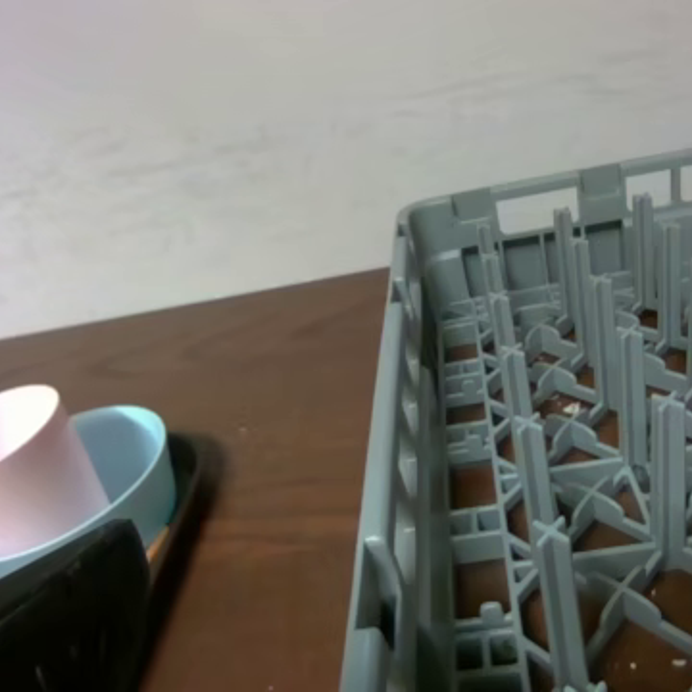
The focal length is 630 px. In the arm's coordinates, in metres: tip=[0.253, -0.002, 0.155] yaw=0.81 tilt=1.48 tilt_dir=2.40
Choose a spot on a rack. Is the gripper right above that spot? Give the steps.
Rack: at (602, 385)
Spot straight below the gripper: below the image
Error right in the image ≈ 0.062 m
Error up in the image ≈ 0.232 m
Image right, in the arm's axes = (cos(yaw), sin(yaw)) = (cos(0.81), sin(0.81)) = (0.689, 0.724)
Image up, in the arm's axes = (-sin(yaw), cos(yaw)) = (-0.724, 0.689)
Move = error right × image right + error up × image up = 0.062 × (0.689, 0.724) + 0.232 × (-0.724, 0.689) = (-0.125, 0.205) m
New position = tip + move = (0.253, -0.002) + (-0.125, 0.205) = (0.128, 0.203) m
Length of the move = √((-0.125)² + 0.205²) = 0.240 m
Lined up (within 0.02 m)? 0.240 ≥ 0.02, so no
